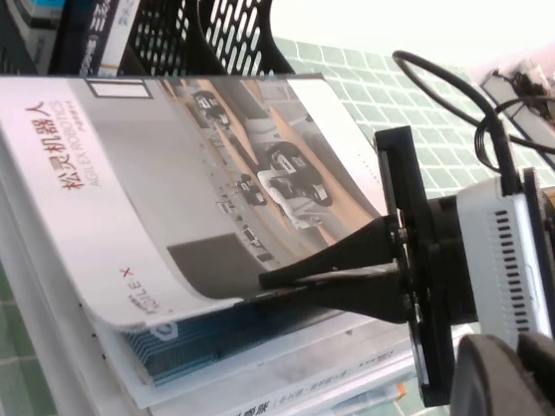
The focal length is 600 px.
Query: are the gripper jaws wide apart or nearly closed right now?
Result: Nearly closed
Query: quick check: the surface at (481, 197) or the surface at (69, 63) closer to cam? Format: JSON
Result: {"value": "surface at (481, 197)"}
Query: What depth does the camera see the surface at (472, 6) at (m)? Format: JSON
Result: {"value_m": 1.032}
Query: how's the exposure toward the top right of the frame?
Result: Bright, close to washed out
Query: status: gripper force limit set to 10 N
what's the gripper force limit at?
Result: 10 N
Query: Checking: how far is the surface at (239, 241) from my camera right now (m)? Format: JSON
Result: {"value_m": 0.349}
Query: camera-to-curled cover at (157, 168) minus camera-to-surface at (358, 296) (m)? Format: JSON
Result: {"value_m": 0.075}
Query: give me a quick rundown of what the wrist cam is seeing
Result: A black gripper reaches in from the right to the edge of a brochure with Chinese text and AGILEX ROBOTICS on its cover, on top of a stack of printed material. Behind it is a black perforated basket or bin, and the surface underneath has a pale green tile pattern. Some cables loop around at the upper right.
